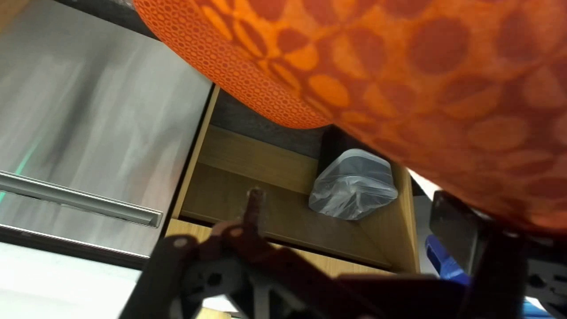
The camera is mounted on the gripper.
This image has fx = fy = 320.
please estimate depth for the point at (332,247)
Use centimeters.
The depth is 115.8 cm.
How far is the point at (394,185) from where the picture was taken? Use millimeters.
About 1255 mm.
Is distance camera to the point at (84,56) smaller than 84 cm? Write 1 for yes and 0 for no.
0
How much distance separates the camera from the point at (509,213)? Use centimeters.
The point at (509,213) sits about 11.0 cm away.
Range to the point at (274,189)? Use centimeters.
Around 152.1 cm.
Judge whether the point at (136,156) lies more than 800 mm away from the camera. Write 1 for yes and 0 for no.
1
